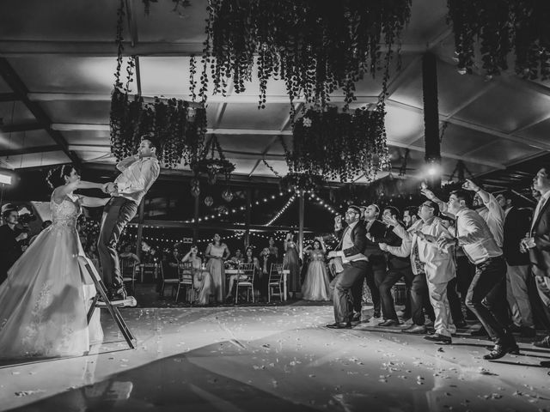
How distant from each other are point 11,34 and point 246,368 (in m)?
5.82

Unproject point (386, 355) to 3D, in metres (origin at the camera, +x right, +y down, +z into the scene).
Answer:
(0.93, 1.26, 2.97)

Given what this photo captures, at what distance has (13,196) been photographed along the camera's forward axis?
11617 millimetres

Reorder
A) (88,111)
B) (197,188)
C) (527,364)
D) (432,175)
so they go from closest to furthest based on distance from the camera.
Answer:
1. (527,364)
2. (432,175)
3. (88,111)
4. (197,188)

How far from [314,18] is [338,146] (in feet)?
12.9

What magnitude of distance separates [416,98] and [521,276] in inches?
175

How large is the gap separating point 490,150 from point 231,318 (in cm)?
877

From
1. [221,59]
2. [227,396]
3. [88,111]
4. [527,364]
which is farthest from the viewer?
[88,111]

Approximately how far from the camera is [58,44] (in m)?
5.38

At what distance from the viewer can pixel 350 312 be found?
523 cm

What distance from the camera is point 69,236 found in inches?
125

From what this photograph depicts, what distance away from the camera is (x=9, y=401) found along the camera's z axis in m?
1.81

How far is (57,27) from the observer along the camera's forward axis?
505cm

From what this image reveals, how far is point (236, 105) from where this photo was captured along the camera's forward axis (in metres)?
7.80

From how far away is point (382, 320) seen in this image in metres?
5.06

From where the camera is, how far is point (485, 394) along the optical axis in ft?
6.69

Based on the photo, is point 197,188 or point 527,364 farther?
point 197,188

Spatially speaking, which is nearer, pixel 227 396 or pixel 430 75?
pixel 227 396

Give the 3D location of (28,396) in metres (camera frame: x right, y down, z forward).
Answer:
(-1.31, 1.01, 1.88)

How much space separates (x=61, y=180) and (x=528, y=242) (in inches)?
161

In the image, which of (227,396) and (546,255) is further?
(546,255)

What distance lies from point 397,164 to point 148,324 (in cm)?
975

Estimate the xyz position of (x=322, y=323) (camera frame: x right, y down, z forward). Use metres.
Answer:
(0.66, 1.63, 4.91)
